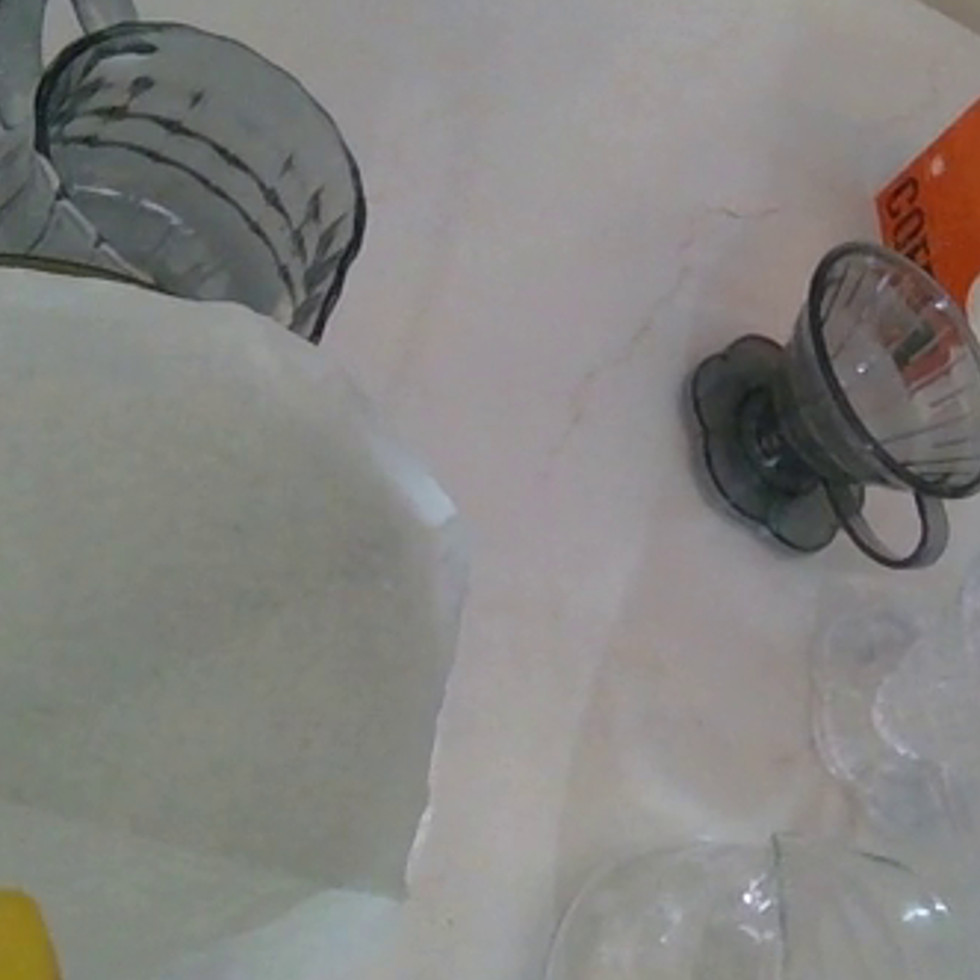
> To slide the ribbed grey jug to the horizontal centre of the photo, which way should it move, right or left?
right
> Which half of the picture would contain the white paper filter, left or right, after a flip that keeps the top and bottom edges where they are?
right
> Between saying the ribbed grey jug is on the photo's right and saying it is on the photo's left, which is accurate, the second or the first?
the second
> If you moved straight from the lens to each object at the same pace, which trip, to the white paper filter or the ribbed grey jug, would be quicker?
the white paper filter
